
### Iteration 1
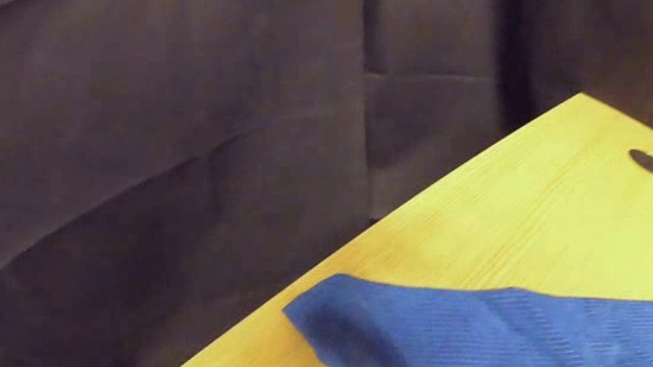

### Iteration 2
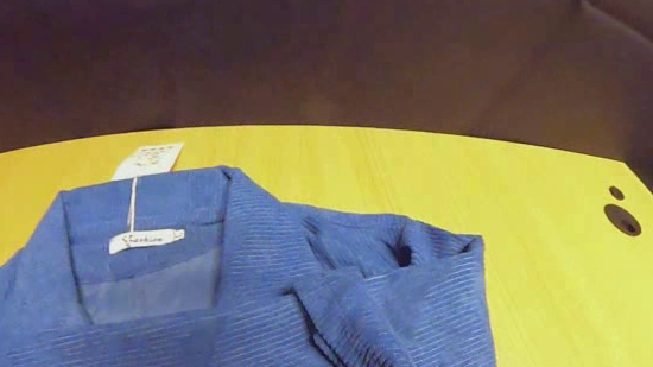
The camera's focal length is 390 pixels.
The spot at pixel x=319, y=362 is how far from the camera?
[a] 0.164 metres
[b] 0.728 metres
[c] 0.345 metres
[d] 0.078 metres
[a]
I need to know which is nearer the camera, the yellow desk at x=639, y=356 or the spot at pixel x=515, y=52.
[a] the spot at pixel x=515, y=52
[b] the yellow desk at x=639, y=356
[b]
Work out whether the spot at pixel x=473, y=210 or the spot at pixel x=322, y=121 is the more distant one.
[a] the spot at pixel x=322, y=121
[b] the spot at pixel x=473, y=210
[a]
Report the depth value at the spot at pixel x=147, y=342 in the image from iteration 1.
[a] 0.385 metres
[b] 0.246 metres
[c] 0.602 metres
[c]
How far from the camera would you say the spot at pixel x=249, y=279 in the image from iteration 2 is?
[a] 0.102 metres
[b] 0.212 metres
[b]
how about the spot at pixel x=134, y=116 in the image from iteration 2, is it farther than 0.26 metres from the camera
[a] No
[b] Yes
[b]
